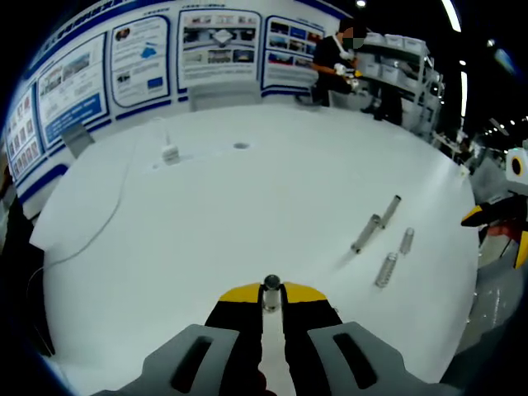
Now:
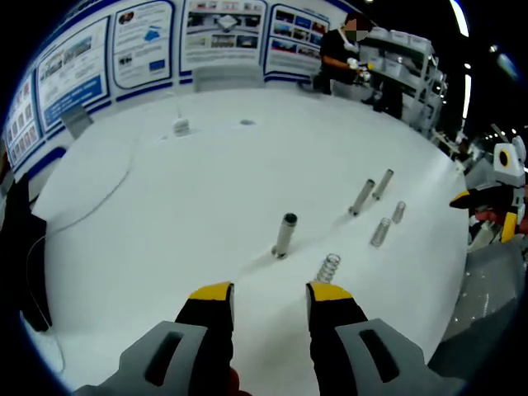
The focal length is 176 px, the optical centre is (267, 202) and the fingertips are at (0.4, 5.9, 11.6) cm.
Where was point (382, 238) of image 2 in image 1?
[388, 277]
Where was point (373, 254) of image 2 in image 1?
[377, 296]
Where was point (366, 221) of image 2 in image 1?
[370, 257]
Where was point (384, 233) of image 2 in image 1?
[391, 270]
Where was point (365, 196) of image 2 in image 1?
[370, 232]
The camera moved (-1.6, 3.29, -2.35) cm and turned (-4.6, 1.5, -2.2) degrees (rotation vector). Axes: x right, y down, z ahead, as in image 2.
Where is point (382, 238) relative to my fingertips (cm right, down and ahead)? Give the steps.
In image 1: (388, 277)
Lens distortion: too large to triangulate
Estimated depth ≈ 19.2 cm
Right of the camera ≈ 15.2 cm
Down from the camera ≈ 4.9 cm
Offset = (right, down, depth) - fingertips = (15.2, 4.9, 19.2) - (0.4, 5.9, 11.6) = (14.8, -1.0, 7.6) cm
Would closing now pinch that exact spot? no
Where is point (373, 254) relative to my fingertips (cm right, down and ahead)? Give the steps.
In image 1: (377, 296)
Lens distortion: too large to triangulate
Estimated depth ≈ 18.2 cm
Right of the camera ≈ 13.2 cm
Down from the camera ≈ 6.5 cm
Offset = (right, down, depth) - fingertips = (13.2, 6.5, 18.2) - (0.4, 5.9, 11.6) = (12.8, 0.6, 6.6) cm
Would closing now pinch that exact spot? no
